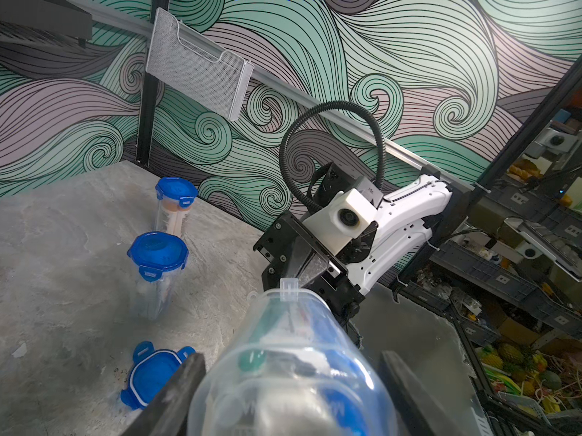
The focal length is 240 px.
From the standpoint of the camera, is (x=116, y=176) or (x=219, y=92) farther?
(x=116, y=176)

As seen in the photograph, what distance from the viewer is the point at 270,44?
68.9 centimetres

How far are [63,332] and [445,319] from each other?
41.24 inches

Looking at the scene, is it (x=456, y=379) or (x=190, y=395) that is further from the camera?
(x=456, y=379)

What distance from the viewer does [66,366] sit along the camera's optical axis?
13.82 inches

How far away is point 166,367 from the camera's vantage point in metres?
0.400

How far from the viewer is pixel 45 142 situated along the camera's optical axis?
569 mm

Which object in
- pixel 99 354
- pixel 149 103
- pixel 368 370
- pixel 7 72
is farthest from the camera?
pixel 149 103

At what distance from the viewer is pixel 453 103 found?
26.25 inches

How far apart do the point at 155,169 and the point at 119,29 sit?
394mm

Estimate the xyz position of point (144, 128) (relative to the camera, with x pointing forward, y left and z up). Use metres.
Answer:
(0.819, 0.491, 0.282)

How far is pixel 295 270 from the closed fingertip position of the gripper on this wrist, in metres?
0.150

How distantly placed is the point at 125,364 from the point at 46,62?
23.33 inches

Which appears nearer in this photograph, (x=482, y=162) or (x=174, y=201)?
(x=174, y=201)

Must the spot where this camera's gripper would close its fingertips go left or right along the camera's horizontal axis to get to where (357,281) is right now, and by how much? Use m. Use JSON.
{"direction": "right", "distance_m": 0.141}

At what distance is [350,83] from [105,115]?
69.4 cm

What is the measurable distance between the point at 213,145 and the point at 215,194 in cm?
16.3

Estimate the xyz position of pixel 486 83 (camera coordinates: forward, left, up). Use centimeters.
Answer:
(63.9, -49.9, 32.3)

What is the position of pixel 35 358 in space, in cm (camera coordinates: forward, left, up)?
(34.3, 37.0, -19.0)

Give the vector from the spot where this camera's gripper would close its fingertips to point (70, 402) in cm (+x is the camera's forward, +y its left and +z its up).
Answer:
(23.0, 30.1, -18.4)

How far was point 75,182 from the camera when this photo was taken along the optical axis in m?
0.640

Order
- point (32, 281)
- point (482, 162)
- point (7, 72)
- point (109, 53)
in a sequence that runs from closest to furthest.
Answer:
point (32, 281), point (7, 72), point (109, 53), point (482, 162)

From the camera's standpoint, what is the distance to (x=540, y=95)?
2.062 ft

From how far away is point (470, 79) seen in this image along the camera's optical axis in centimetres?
64.1

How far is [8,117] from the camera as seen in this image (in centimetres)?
48.7

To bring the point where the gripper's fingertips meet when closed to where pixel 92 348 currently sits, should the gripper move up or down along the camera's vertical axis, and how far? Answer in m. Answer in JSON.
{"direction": "down", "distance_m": 0.142}

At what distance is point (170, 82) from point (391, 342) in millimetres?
911
